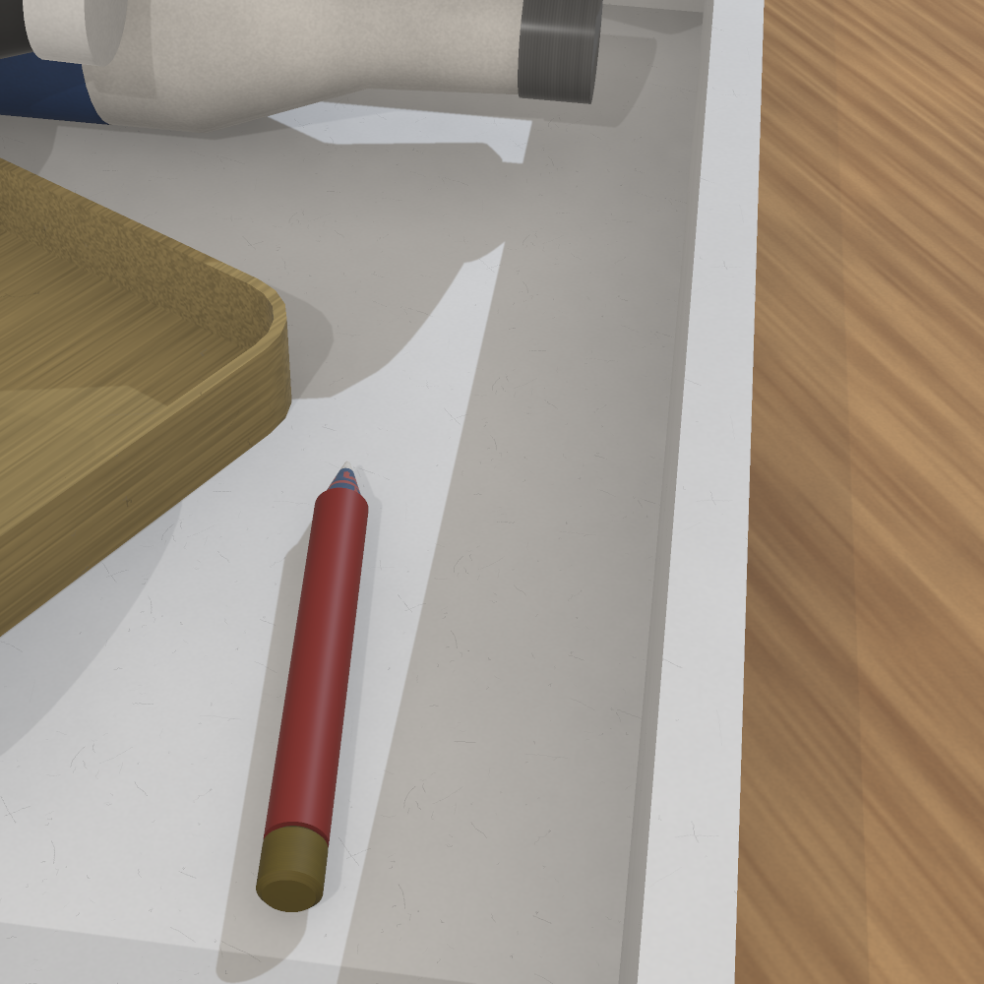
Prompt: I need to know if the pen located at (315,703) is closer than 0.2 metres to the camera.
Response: no

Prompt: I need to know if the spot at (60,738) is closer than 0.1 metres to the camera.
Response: no

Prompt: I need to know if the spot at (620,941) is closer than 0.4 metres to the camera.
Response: yes

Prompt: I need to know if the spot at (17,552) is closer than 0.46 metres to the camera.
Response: yes

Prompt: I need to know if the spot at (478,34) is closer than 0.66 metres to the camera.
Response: yes

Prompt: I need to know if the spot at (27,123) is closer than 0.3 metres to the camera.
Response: no

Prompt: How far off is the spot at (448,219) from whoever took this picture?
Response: The spot at (448,219) sits about 0.409 metres away.

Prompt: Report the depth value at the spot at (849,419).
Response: 0.362 metres, roughly.

